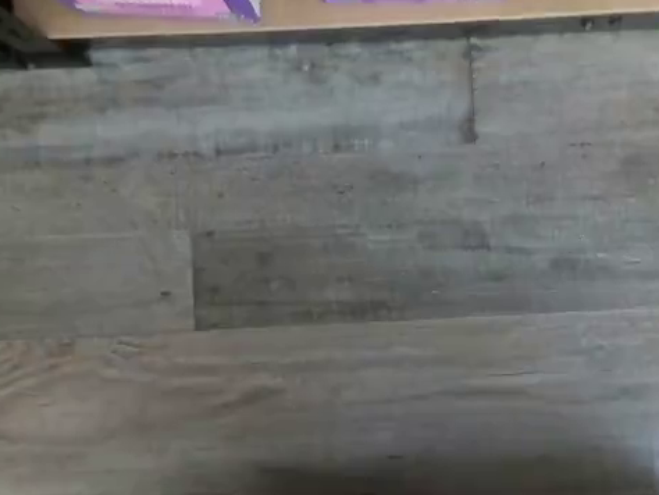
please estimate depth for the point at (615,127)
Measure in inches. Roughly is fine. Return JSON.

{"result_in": 27}

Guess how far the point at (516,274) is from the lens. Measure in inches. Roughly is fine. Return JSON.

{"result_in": 27}

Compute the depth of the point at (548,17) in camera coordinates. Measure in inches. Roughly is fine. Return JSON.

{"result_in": 25}

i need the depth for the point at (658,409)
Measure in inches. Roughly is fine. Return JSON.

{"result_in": 26}

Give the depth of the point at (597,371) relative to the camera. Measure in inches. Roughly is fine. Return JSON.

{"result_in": 26}

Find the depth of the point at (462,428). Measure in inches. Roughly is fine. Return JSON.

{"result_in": 27}

